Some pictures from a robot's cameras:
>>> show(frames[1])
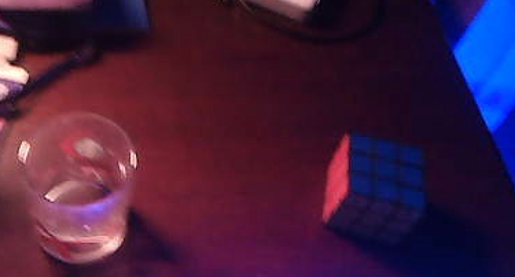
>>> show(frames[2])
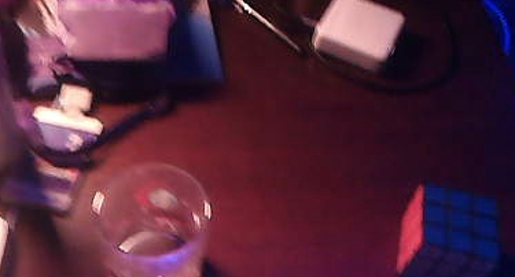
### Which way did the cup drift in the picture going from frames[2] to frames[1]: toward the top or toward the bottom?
Toward the top.

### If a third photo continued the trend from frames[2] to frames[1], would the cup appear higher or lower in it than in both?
Higher.

